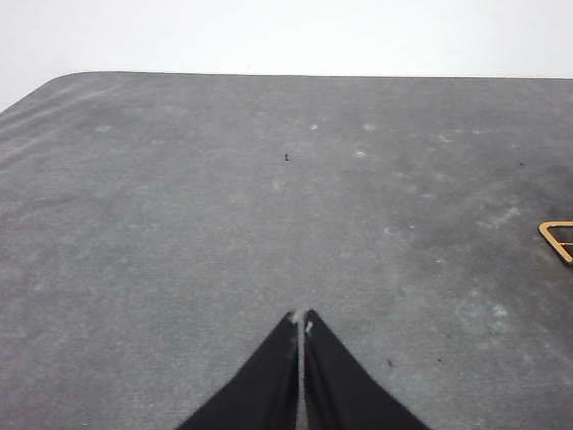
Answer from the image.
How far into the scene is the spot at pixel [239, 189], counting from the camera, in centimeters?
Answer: 42.8 cm
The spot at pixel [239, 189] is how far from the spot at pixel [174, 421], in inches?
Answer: 9.2 in
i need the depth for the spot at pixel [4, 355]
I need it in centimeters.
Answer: 26.9 cm
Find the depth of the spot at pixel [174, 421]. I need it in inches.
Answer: 9.1 in
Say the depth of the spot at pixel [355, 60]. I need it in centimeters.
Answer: 72.7 cm
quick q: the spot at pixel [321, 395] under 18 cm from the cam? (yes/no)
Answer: Yes
